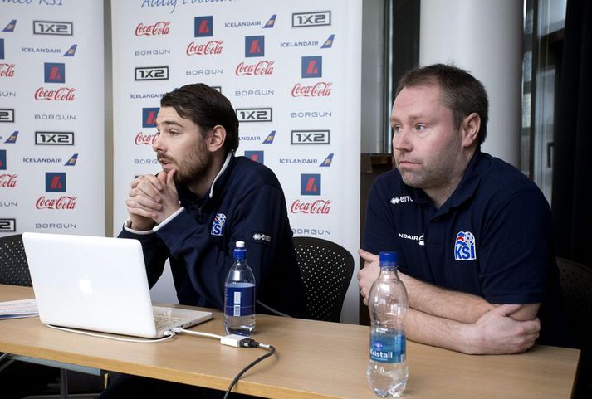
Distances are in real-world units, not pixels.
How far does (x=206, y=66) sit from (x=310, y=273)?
1848mm

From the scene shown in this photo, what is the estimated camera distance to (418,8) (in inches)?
191

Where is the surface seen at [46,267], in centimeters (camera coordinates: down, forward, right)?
(19, 151, -68)

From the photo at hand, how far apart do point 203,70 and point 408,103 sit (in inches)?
86.9

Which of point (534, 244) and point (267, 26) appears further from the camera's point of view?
point (267, 26)

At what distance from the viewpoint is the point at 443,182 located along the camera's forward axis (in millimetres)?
1748

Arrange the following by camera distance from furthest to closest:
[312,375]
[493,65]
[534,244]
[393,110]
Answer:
[493,65] > [393,110] > [534,244] > [312,375]

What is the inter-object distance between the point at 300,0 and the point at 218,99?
165cm

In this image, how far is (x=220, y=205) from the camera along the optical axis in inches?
79.1

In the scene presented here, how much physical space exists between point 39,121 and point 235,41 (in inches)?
56.5

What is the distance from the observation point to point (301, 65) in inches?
137

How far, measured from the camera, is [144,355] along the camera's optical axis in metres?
1.33

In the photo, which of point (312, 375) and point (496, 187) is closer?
point (312, 375)

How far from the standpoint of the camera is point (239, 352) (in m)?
1.36

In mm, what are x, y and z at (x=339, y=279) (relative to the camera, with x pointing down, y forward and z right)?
(337, 2312, 181)

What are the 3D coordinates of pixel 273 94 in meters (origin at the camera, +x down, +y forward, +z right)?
(-0.67, 3.53, -0.14)

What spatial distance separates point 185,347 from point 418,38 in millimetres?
4072

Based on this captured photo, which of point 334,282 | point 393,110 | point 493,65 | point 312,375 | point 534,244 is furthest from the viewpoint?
point 493,65

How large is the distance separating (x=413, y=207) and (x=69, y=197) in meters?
2.72

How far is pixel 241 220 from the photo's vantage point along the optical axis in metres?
1.88

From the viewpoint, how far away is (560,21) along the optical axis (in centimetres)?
346

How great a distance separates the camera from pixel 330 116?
11.3 ft

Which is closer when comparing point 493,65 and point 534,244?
point 534,244
